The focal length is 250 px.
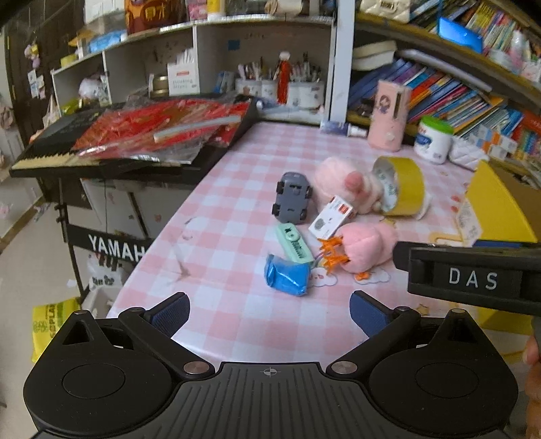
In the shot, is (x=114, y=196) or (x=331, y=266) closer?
(x=331, y=266)

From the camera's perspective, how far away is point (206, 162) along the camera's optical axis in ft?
1.464

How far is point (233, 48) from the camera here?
76.0 cm

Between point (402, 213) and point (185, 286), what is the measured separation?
0.980 ft

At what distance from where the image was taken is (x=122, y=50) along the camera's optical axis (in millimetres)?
670

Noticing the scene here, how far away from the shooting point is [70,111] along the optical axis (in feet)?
2.496

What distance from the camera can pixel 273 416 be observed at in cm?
4.4

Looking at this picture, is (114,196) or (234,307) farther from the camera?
(114,196)

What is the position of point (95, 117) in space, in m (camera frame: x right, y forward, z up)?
(-0.598, 0.635, 0.394)

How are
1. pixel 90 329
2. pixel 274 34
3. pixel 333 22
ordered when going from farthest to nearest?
pixel 274 34
pixel 333 22
pixel 90 329

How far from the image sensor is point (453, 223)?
13.74 inches

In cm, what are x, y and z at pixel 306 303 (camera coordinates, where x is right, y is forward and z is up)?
(3.5, 24.5, -7.0)

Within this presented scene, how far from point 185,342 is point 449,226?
409mm

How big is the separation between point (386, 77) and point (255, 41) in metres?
0.500

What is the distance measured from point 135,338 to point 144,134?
1.600 feet

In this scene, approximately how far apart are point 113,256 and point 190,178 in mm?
692

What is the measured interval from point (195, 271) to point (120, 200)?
1.033 metres

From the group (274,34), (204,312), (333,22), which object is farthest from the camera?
(274,34)

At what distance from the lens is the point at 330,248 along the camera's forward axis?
25.2 cm

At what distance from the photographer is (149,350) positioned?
0.220 feet

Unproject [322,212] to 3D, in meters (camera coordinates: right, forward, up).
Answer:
(0.062, 0.305, 0.025)

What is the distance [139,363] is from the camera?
2.23 inches

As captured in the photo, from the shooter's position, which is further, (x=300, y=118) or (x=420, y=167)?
(x=300, y=118)
